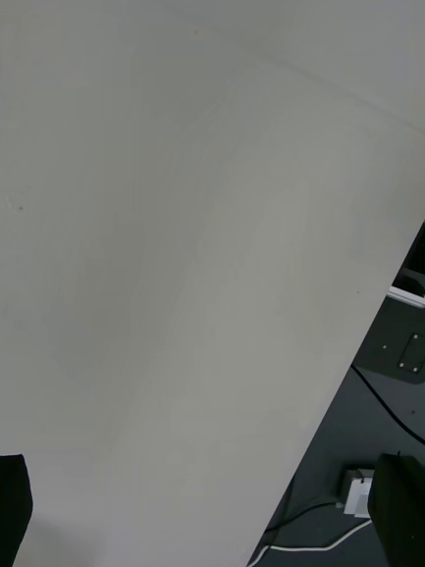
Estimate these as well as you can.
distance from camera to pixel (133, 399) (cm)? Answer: 31.9 cm
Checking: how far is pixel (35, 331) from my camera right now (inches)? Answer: 11.7 in
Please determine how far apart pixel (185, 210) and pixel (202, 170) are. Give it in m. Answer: 0.032 m
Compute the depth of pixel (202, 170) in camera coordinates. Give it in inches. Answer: 11.1 in
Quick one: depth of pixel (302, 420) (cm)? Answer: 34.0 cm
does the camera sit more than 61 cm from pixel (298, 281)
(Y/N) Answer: N
